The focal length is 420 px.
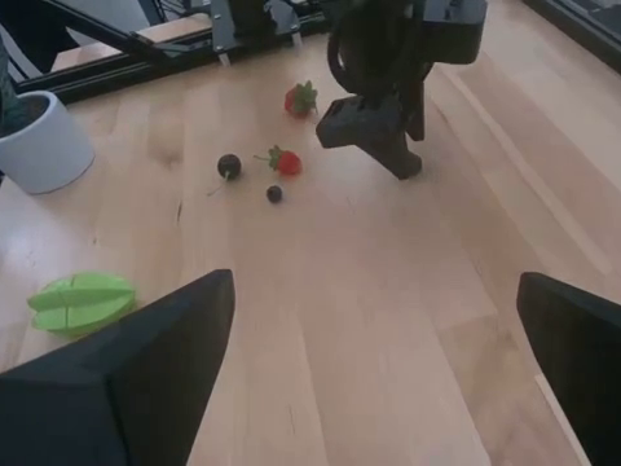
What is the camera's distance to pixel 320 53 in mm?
574

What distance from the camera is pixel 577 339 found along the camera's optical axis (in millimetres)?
80

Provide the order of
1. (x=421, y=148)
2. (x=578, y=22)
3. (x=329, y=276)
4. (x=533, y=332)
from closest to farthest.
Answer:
(x=533, y=332) → (x=329, y=276) → (x=421, y=148) → (x=578, y=22)

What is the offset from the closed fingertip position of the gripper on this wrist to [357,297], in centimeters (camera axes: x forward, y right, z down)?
(21.7, 1.9, 3.1)

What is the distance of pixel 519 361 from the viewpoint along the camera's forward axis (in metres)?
0.268

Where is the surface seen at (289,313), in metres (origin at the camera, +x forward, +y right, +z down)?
(0.330, -0.016, 0.063)

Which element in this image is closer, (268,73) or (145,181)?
(145,181)

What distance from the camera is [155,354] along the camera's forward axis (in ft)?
0.254

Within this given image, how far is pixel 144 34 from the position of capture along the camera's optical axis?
28.44 inches

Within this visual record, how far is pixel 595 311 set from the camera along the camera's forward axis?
0.077 metres

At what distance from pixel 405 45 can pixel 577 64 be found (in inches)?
10.63

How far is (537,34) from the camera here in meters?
0.496

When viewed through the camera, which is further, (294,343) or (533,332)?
(294,343)

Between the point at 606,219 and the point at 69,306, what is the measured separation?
0.426 meters

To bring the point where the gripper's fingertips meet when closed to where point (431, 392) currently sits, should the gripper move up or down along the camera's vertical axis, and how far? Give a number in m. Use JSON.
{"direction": "down", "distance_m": 0.085}

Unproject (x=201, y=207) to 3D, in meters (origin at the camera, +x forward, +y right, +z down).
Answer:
(0.427, -0.108, -0.025)

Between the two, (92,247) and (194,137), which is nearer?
(92,247)

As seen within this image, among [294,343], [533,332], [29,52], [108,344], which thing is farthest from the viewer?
[29,52]

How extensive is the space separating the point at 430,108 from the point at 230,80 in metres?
0.277

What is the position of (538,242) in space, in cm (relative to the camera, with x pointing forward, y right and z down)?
(31.9, 17.9, 0.8)

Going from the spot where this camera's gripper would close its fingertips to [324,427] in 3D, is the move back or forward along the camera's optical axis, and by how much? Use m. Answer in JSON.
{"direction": "forward", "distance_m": 0.162}

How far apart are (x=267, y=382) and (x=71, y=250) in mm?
258

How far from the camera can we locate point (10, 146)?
0.445 meters

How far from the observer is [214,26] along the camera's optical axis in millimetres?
615

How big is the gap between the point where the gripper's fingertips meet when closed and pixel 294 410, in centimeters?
20.2

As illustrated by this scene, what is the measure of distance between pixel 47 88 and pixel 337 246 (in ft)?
1.744

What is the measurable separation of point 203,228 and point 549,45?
0.443 meters
